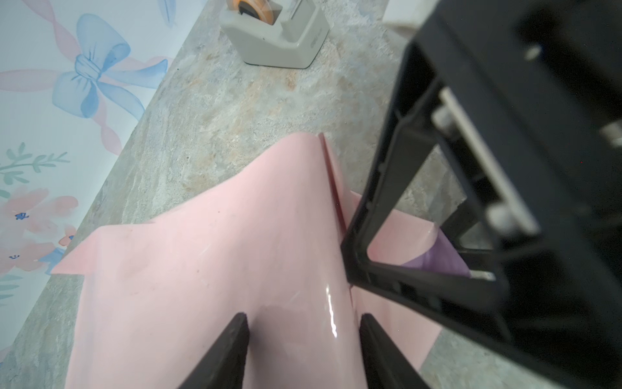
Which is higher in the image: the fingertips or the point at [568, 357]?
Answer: the fingertips
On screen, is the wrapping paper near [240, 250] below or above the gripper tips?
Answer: above
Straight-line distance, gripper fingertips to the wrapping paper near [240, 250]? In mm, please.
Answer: 50 millimetres
